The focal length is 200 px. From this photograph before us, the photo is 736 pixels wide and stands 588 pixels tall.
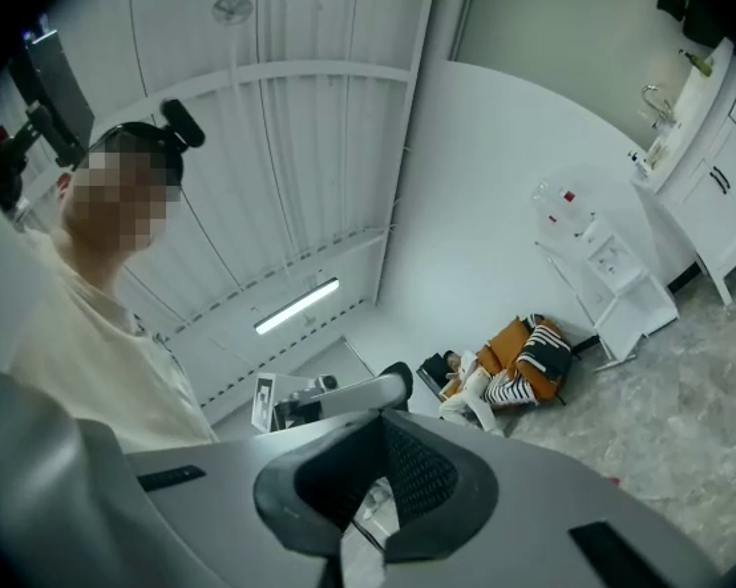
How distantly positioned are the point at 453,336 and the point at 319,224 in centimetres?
267.5

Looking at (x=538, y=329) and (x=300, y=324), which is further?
(x=300, y=324)

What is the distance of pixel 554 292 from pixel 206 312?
3.752 meters

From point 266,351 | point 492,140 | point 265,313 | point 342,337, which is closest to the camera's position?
point 492,140

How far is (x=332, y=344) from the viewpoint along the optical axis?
4.235 m

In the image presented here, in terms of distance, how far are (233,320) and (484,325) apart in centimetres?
337.2

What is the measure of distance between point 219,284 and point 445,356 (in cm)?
347.9

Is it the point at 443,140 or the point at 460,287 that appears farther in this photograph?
the point at 460,287

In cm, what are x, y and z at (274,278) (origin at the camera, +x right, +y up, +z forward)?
(-118.1, 21.2, 242.7)

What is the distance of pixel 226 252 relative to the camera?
1771 millimetres

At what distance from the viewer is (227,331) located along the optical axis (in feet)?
7.949

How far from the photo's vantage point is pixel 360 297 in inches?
168.34

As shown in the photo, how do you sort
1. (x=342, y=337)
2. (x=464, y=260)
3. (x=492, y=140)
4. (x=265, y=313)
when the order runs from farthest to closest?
1. (x=342, y=337)
2. (x=265, y=313)
3. (x=464, y=260)
4. (x=492, y=140)

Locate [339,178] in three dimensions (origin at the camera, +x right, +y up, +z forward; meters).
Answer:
(-0.316, 1.256, 2.039)

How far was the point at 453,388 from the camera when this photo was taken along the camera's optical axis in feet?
8.403

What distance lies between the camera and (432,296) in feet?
10.411

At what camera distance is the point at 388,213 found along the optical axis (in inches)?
109.05

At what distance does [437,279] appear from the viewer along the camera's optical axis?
2.881 m

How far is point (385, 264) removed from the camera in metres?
3.869

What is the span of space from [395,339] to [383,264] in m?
1.561

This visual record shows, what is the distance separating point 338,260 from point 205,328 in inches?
73.63

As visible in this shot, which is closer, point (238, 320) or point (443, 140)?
point (443, 140)

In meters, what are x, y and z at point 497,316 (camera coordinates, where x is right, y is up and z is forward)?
(1.617, -0.261, 2.213)
